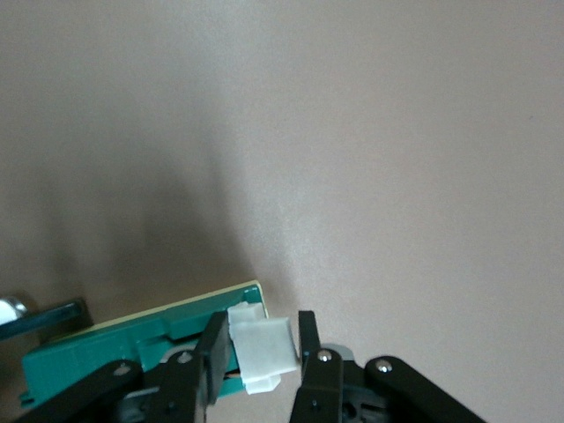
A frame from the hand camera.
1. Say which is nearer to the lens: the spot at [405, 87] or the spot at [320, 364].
The spot at [320, 364]
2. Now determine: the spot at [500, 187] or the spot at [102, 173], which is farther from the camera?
The spot at [500, 187]
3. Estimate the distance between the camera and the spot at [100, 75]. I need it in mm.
198 mm
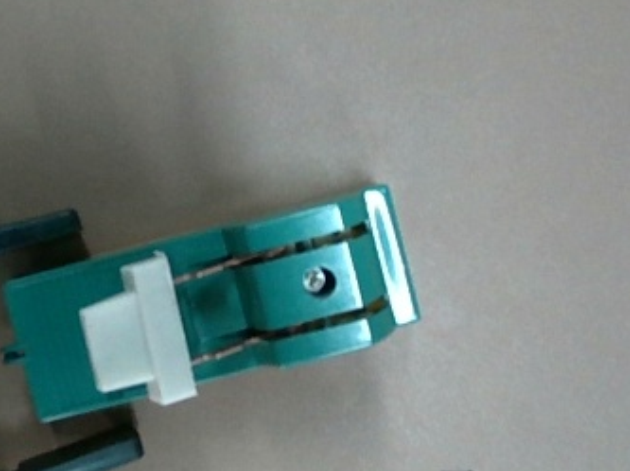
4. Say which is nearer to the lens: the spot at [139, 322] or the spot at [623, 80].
The spot at [139, 322]
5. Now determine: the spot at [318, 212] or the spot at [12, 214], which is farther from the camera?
The spot at [12, 214]
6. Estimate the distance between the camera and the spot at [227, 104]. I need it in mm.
241 mm
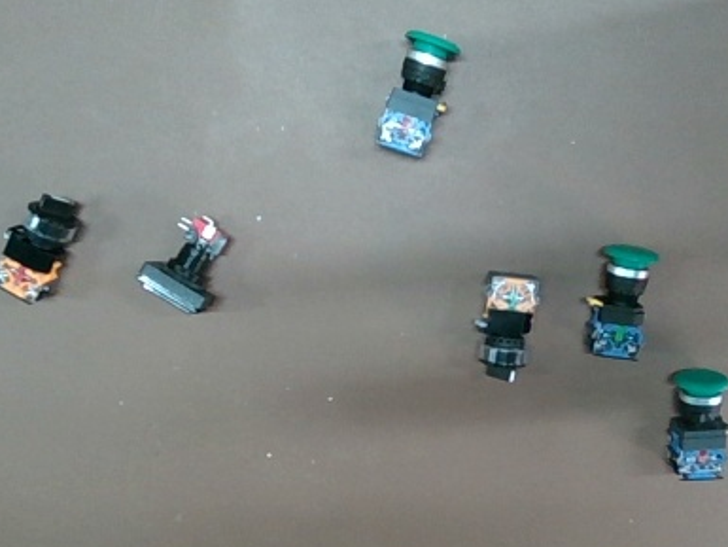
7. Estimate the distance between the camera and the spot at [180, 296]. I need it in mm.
522 mm
